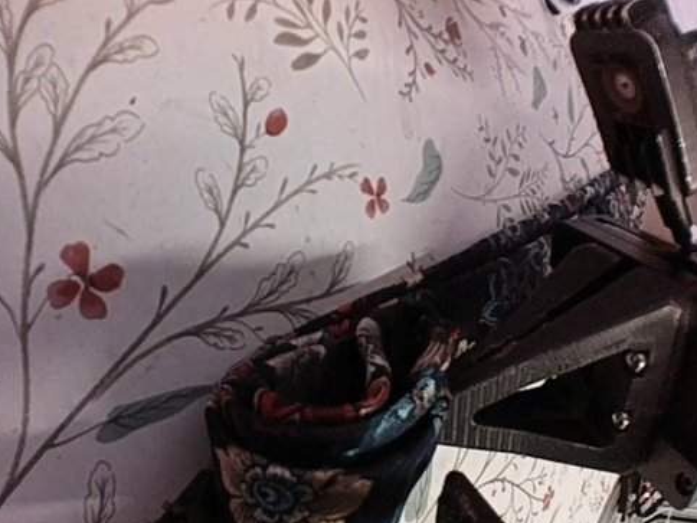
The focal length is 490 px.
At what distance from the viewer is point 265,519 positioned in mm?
68

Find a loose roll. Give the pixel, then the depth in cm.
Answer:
(320,432), 6.6 cm

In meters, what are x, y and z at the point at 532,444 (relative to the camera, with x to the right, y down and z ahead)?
(0.056, 0.055, 0.135)

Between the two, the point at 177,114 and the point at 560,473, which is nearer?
the point at 177,114

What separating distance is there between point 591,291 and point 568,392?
4.0 cm

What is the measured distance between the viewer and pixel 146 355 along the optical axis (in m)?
0.088

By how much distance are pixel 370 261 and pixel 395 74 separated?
2.38 inches

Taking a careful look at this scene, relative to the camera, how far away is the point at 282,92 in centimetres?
11.4

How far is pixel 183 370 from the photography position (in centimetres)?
9.4

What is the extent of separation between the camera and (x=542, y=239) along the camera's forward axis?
0.205 m

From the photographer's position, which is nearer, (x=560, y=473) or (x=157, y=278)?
(x=157, y=278)

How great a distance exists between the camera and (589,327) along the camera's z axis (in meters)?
0.121

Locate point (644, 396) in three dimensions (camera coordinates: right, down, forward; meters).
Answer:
(0.088, 0.041, 0.124)

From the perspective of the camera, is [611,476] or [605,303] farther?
[611,476]

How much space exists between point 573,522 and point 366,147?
325 millimetres

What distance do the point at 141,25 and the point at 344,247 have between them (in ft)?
0.243

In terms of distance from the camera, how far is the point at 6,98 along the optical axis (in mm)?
68

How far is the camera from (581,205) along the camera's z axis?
0.847 feet
